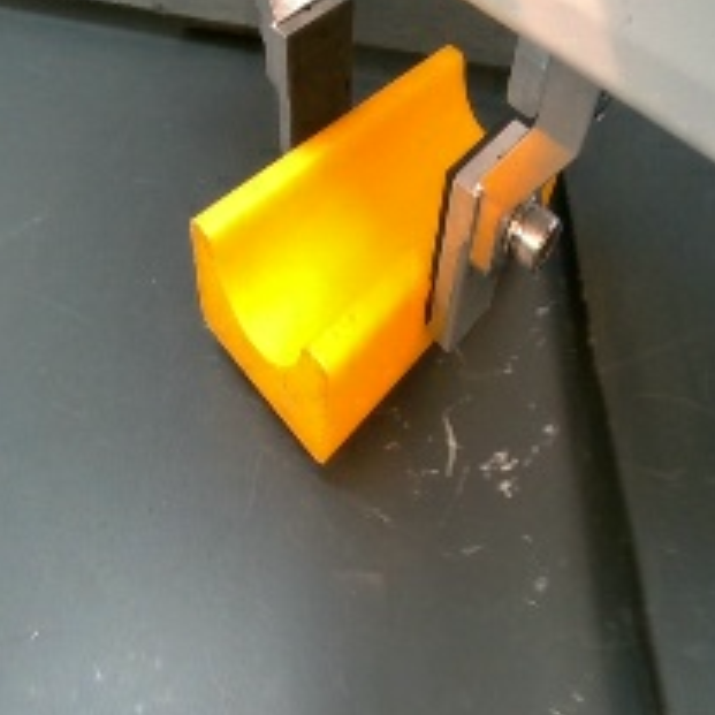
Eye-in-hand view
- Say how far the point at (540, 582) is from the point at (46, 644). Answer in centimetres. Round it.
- 11 centimetres.
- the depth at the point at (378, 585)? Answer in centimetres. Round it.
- 13 centimetres.
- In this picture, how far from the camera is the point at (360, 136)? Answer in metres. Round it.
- 0.15 metres.
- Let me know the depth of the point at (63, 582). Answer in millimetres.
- 120 millimetres.
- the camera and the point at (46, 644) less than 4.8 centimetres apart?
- No.
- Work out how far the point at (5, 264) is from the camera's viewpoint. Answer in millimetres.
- 160 millimetres.
